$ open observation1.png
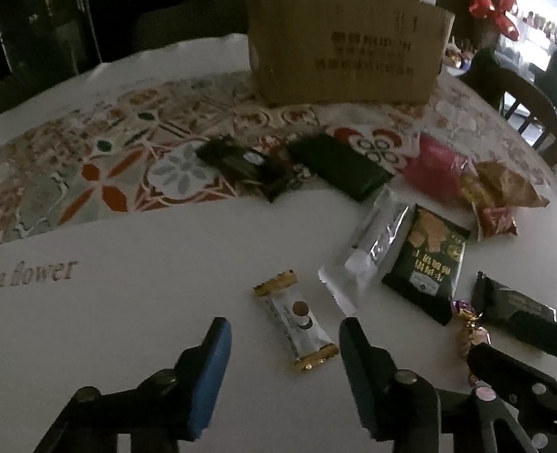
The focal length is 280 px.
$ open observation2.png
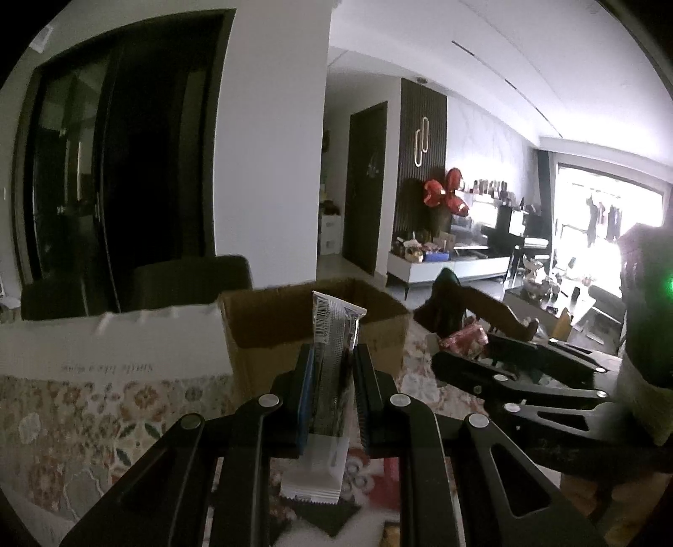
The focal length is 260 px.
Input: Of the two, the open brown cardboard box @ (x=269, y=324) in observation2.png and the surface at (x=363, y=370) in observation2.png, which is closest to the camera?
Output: the surface at (x=363, y=370) in observation2.png
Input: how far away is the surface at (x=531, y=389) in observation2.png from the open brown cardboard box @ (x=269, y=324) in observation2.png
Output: 36.0 cm
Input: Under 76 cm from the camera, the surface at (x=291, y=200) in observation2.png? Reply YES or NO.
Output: NO
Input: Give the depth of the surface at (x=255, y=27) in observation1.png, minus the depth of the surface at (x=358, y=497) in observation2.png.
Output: 4.3 cm
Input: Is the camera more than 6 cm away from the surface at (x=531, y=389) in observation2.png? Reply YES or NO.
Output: YES
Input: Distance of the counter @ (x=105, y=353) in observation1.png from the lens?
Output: 13.7 cm
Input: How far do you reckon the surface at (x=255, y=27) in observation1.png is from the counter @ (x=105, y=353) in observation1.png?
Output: 33.9 cm
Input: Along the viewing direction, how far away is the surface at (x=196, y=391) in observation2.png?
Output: 35.1 cm
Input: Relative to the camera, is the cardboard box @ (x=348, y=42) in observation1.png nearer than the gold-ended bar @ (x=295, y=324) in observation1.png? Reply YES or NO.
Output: NO
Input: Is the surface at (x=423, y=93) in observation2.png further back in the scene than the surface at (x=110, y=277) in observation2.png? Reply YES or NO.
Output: YES
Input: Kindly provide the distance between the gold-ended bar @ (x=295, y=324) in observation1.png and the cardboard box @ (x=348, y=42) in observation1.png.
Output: 28.0 cm
